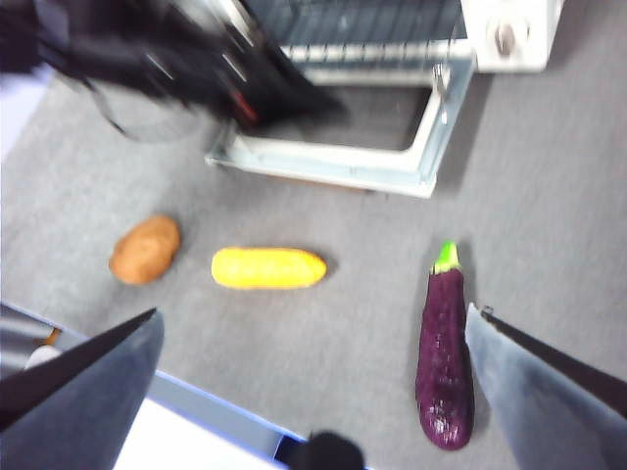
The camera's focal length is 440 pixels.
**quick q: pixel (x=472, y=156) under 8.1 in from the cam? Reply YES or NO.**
NO

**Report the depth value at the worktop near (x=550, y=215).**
15.7 in

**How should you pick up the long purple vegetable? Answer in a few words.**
Gently, around its middle.

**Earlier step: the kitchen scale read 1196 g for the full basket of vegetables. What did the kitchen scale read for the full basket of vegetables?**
The scale read 1196 g for the full basket.

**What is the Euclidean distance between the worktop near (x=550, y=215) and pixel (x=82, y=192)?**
25.6 in

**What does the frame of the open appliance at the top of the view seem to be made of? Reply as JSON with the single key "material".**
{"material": "metal"}

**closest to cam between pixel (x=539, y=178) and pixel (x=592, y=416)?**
pixel (x=592, y=416)

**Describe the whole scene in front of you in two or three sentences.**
A grey surface holds a dark purple eggplant with a green stem, a yellow elongated item and a brownish-orange rounded item. At the top is a pale appliance that looks like a toaster oven with its door open, and a blurry black robotic part reaches in front of it. Parts of a gripper show at the lower edges of the view.

